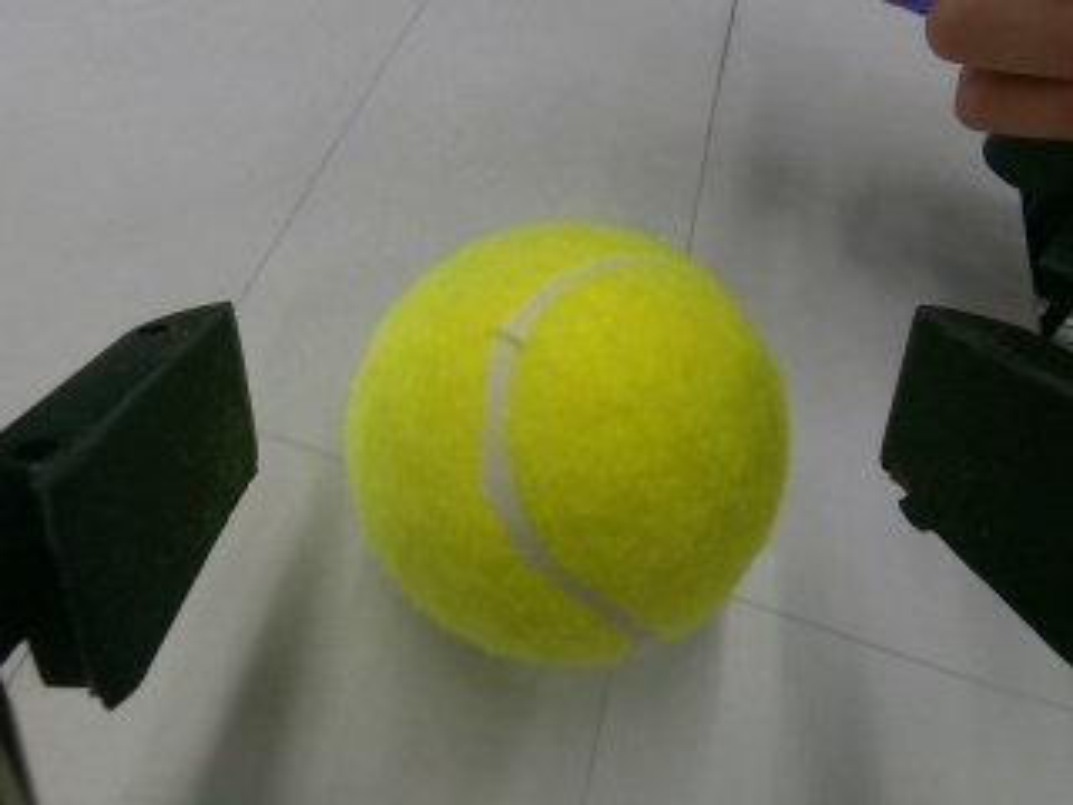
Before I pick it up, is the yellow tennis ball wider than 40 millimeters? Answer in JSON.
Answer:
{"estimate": true}
